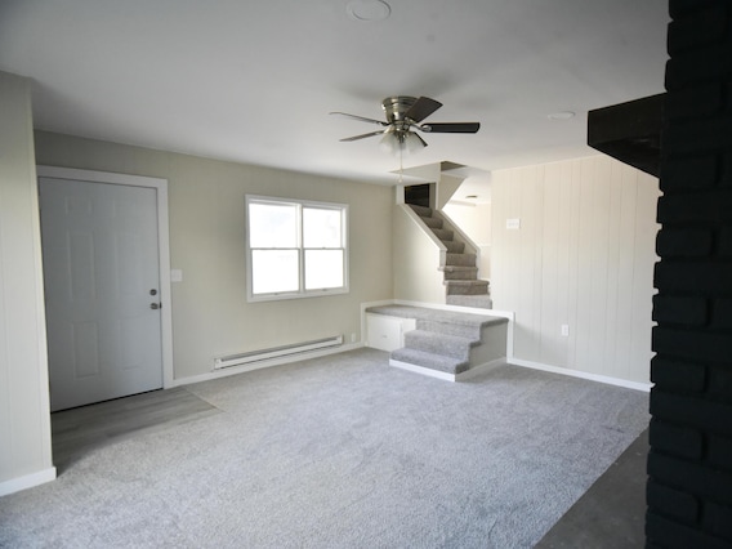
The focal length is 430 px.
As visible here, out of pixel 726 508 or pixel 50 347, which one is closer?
pixel 726 508

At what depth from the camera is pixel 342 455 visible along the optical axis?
2.93 m

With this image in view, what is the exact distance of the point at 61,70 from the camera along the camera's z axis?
2452mm

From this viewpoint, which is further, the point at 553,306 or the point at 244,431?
the point at 553,306

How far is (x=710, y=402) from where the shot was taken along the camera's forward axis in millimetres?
813

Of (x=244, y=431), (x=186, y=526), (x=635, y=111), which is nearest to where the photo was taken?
(x=635, y=111)

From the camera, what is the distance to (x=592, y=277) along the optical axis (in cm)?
448

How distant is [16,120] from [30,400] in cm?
162

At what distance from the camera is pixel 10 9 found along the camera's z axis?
73.4 inches

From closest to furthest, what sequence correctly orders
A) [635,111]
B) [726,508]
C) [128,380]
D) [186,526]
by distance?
[726,508], [635,111], [186,526], [128,380]

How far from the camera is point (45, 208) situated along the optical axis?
3637mm

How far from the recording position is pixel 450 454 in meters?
2.91

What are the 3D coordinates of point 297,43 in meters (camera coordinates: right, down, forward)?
(-0.33, -1.12, 2.09)

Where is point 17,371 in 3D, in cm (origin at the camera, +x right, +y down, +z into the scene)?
(-203, 57, 258)

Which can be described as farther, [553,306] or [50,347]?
[553,306]

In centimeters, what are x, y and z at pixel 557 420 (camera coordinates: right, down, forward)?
(156, 119, 344)

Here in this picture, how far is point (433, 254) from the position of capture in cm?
597

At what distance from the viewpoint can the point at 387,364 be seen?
520 centimetres

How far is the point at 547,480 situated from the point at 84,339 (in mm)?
3845

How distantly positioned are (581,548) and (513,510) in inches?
41.9

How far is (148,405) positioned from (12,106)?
2.53 metres

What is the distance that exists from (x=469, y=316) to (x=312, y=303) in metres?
2.00

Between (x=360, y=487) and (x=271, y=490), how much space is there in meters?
0.52
